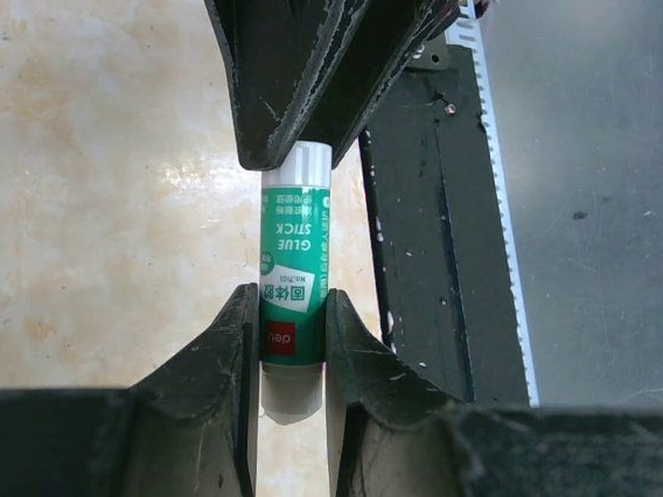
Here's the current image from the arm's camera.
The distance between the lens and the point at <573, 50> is 50 cm.
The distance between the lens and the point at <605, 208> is 48 cm.
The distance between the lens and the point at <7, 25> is 26 cm.
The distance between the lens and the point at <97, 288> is 26 cm.
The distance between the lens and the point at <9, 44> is 26 cm.
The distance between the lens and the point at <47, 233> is 25 cm.
